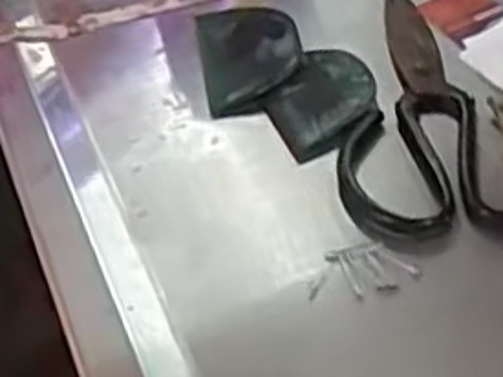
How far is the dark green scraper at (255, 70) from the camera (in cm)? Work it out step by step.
Edge pixels: (248, 6), (248, 115)
Real size ≈ 6.0 cm
Apparent size = 115 − 6 = 109 px
Focal length ≈ 1090 px
Depth = focal length × real size ÷ apparent size = 1090 × 6.0 ÷ 109 = 60.0 cm
